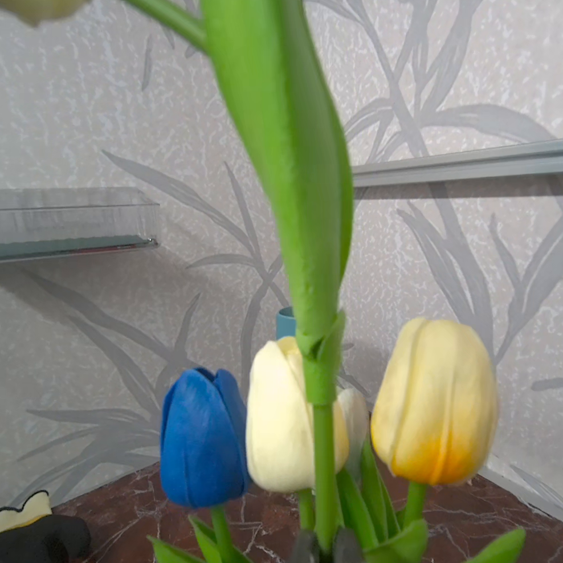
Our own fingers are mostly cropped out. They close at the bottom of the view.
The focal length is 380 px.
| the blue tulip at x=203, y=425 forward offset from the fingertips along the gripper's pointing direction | 4 cm |
